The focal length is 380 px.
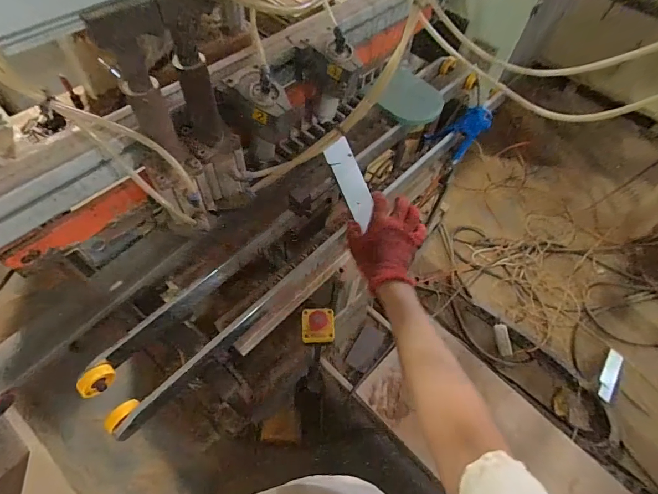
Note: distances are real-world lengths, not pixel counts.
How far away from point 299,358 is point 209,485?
0.50 metres

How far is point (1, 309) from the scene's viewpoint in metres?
1.70

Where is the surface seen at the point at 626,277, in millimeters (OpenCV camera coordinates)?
(1369, 139, 1729)

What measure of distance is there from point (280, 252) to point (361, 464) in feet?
2.74

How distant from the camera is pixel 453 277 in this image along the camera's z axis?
170.8cm

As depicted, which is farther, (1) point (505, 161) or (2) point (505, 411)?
(1) point (505, 161)

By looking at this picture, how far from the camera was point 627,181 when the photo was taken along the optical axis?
5.531 feet

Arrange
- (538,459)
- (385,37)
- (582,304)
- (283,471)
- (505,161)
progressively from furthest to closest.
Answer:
(505,161) → (582,304) → (283,471) → (538,459) → (385,37)

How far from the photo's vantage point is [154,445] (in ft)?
4.27

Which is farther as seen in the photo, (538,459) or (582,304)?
(582,304)

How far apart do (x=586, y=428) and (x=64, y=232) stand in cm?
169.4

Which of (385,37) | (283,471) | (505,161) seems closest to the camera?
(385,37)

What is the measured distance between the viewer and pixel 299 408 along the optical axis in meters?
1.29

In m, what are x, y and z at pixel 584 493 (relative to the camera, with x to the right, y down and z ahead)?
(0.713, 0.688, 1.051)

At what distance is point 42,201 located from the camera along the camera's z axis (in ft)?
1.52

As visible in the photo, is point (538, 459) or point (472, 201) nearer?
point (538, 459)

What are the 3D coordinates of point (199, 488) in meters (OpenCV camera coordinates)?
(-0.424, 0.792, 1.232)

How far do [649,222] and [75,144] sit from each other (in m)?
2.04

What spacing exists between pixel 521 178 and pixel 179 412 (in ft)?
6.34

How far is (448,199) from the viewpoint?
209.5 cm

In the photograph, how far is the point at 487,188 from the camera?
78.22 inches

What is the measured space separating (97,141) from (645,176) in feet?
6.63

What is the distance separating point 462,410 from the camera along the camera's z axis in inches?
16.65
